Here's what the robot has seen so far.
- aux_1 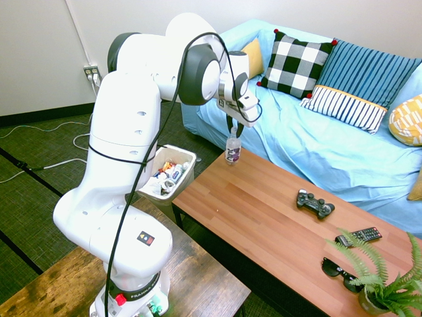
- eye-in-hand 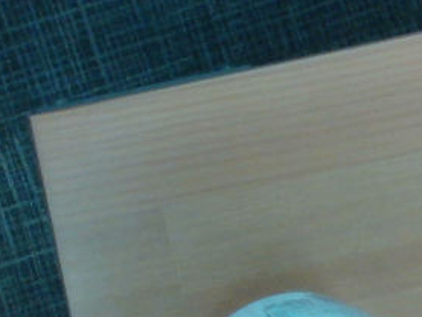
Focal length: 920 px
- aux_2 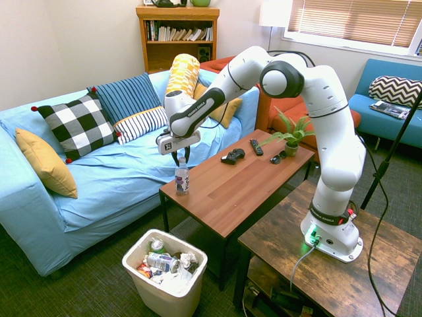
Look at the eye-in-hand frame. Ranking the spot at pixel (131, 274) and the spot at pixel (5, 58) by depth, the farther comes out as the spot at pixel (5, 58).
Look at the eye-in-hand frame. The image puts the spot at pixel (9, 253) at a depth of 790 millimetres.
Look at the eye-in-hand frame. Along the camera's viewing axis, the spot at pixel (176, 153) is 315 millimetres out.
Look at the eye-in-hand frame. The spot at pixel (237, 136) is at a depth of 316 millimetres.
